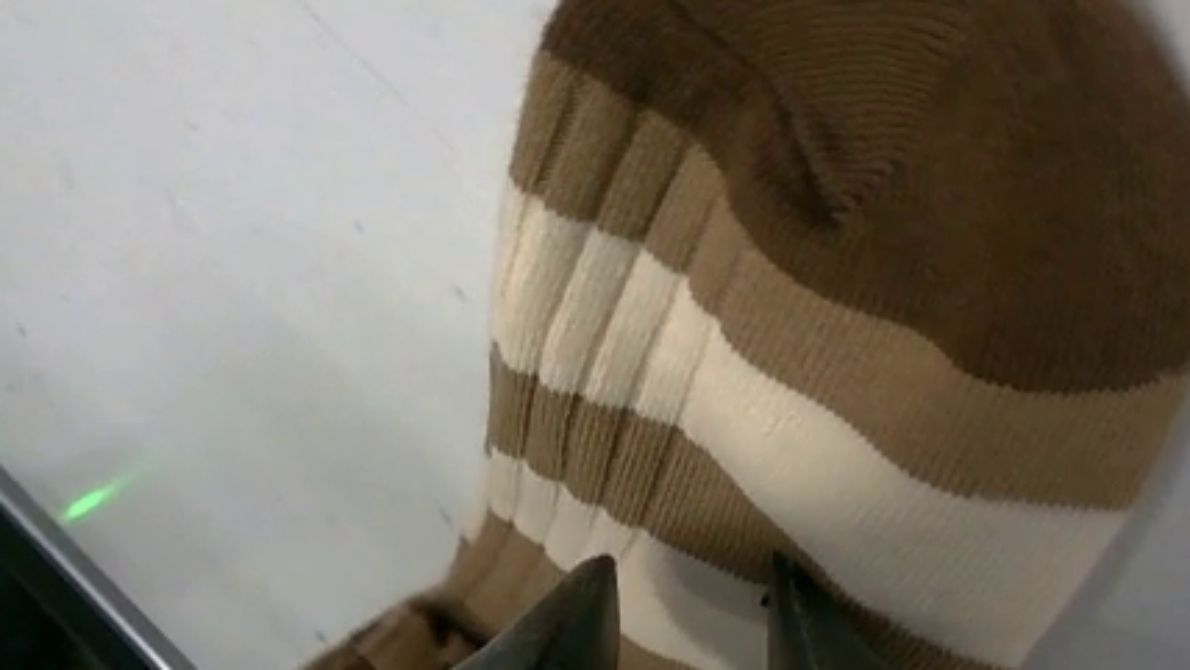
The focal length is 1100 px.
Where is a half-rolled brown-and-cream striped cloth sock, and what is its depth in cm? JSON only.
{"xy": [854, 248], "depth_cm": 10.6}
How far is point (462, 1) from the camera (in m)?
0.133
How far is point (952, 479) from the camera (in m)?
0.111
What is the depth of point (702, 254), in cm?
11.9
